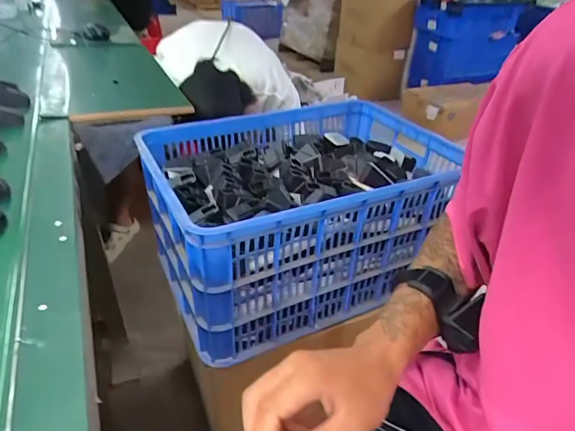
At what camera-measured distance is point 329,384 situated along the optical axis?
302 millimetres

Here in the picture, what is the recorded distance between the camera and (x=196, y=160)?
0.843 meters

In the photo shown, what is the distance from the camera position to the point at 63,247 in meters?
0.466

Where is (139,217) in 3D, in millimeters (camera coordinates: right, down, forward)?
(-659, 11, 1799)

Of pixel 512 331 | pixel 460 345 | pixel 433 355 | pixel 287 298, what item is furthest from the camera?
pixel 287 298

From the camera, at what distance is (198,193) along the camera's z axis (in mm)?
743

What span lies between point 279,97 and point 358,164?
400mm

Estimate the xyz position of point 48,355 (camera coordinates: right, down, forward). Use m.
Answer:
(-0.212, 0.125, 0.358)

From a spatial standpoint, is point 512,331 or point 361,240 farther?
point 361,240

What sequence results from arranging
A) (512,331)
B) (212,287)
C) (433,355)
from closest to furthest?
(512,331) < (433,355) < (212,287)

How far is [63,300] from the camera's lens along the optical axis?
1.327 feet

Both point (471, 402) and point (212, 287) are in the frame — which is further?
point (212, 287)

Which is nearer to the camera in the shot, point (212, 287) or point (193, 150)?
point (212, 287)

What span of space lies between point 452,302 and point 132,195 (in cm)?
154.6

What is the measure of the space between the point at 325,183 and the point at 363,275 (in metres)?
0.195

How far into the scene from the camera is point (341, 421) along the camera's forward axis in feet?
0.985

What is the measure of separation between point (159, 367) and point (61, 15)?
215.5 centimetres

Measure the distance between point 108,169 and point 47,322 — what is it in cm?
57.9

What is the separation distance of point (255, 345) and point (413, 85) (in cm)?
227.7

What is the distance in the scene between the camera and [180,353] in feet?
3.852

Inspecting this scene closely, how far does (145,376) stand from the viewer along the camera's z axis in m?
1.104

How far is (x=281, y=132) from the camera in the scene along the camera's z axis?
112.7 centimetres

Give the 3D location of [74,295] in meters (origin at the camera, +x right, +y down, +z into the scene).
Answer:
(-0.220, 0.083, 0.417)
